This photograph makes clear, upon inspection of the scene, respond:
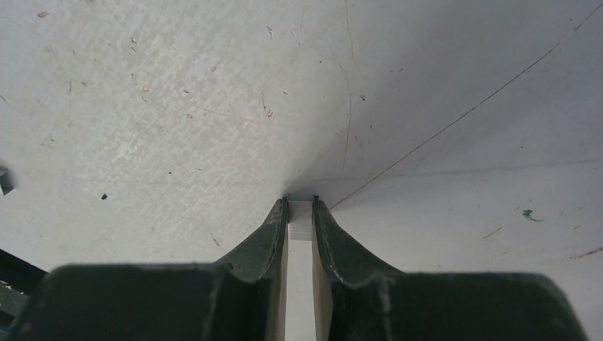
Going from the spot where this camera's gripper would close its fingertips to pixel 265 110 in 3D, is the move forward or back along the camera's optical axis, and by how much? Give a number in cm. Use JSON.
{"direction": "back", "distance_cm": 2.5}

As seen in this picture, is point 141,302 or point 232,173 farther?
point 232,173

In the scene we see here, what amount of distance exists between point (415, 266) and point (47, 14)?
199 mm

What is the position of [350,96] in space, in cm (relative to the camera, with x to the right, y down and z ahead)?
(1.8, -2.9, 11.8)

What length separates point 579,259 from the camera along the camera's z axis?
0.525 ft

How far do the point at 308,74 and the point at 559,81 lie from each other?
91 mm

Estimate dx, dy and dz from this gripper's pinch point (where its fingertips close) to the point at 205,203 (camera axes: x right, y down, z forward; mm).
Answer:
(-48, 0, 6)

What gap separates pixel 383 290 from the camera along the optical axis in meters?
0.035

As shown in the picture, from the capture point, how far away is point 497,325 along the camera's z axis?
0.099 ft

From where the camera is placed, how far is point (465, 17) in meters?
0.100

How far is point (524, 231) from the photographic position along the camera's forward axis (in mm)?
151

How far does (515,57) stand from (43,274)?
0.949ft

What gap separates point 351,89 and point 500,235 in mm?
110

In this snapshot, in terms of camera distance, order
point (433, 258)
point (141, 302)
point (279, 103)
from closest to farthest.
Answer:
point (141, 302) < point (279, 103) < point (433, 258)

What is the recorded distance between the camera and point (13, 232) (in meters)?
0.179

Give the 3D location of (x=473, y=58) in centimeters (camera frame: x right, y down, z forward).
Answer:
(6.0, -4.0, 10.7)

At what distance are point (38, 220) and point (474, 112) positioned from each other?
0.229m

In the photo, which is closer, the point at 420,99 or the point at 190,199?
the point at 420,99

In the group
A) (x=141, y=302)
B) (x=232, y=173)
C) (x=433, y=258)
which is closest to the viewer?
(x=141, y=302)

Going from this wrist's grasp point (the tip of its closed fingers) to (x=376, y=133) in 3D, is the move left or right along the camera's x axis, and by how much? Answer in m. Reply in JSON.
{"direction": "right", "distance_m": 0.031}

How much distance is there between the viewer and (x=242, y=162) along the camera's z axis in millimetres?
139

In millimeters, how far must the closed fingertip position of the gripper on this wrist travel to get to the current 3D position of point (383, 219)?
42

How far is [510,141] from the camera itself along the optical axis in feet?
0.407

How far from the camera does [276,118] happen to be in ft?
0.412

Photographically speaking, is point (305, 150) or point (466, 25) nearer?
point (466, 25)

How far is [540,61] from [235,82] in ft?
0.362

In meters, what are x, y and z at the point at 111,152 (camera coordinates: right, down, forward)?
(-0.089, -0.008, 0.141)
